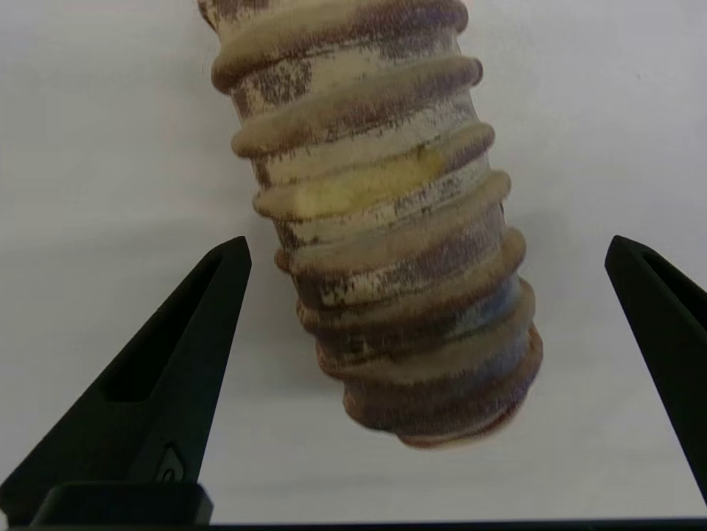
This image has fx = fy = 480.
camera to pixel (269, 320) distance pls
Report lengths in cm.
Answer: Maybe 17.3cm.
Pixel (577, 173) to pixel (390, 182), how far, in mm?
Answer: Roughly 90mm in a straight line.
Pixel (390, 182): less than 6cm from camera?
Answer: No
